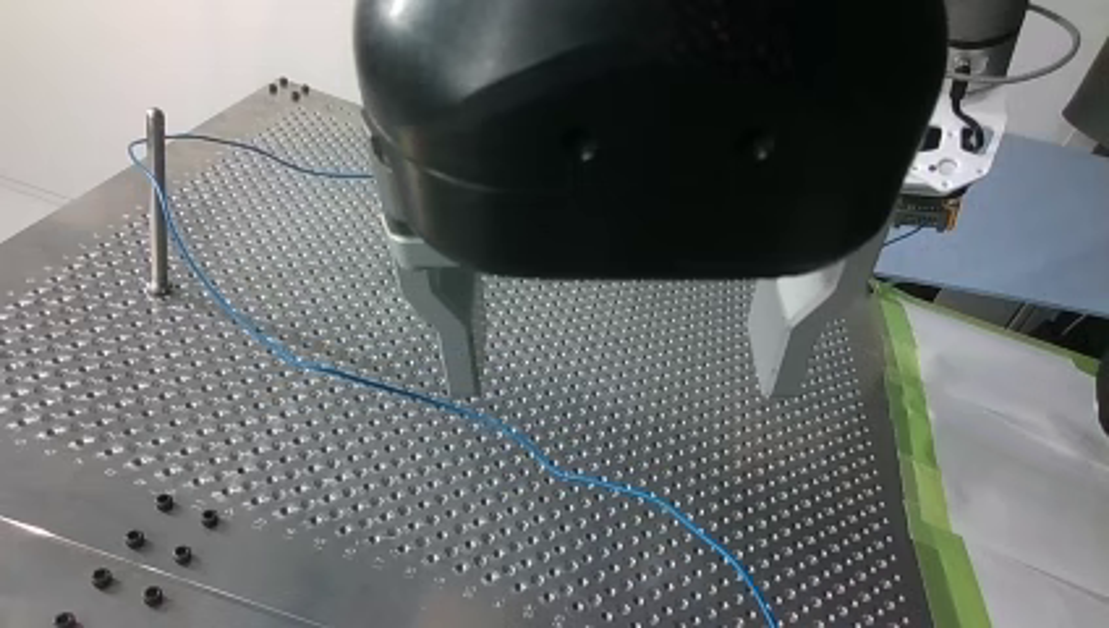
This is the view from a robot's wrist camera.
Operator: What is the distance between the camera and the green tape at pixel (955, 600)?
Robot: 0.619 m
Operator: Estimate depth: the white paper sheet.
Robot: 0.836 m
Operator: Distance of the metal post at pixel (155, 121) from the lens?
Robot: 0.568 m
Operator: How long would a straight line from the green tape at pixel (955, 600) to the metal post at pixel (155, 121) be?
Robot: 0.696 m
